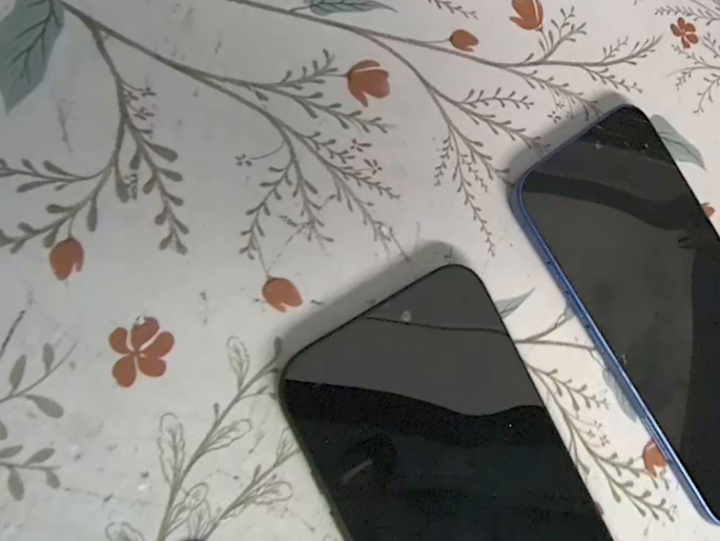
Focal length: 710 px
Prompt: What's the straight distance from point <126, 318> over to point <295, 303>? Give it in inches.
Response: 2 inches.

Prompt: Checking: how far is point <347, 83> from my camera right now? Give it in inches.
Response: 10 inches.

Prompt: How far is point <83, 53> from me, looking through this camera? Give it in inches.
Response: 9 inches.

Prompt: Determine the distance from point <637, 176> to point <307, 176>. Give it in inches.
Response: 5 inches.

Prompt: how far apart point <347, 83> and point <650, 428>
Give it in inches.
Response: 6 inches.

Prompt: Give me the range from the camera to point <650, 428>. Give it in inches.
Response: 10 inches.

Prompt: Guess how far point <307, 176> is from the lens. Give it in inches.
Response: 10 inches.

